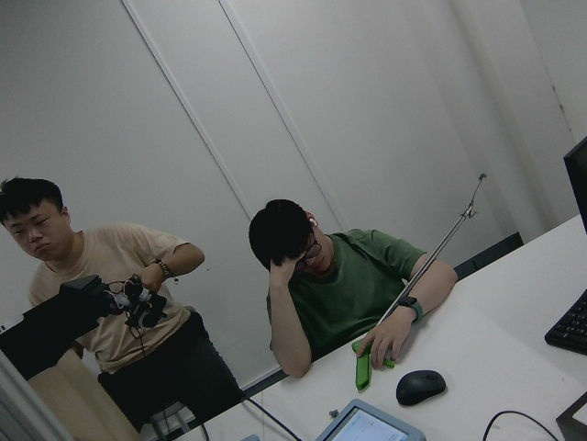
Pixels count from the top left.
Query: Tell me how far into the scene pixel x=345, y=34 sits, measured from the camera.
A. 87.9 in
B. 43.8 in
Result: A.
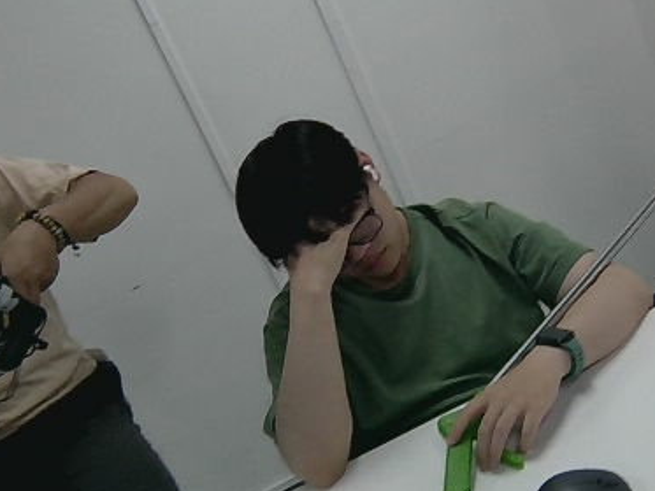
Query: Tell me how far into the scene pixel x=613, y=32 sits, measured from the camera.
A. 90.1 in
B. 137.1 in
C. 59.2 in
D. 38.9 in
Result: A.
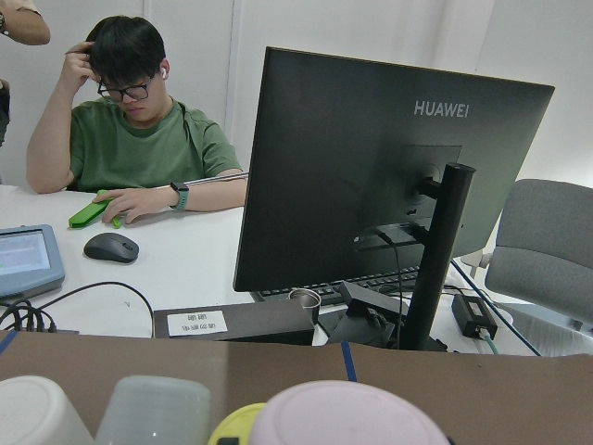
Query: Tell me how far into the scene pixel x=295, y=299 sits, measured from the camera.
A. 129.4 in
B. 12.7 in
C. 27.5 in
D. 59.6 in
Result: C.
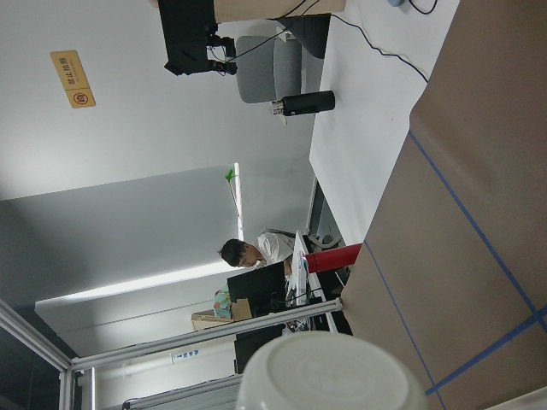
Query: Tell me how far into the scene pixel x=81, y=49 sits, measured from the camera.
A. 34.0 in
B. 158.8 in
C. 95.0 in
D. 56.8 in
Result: C.
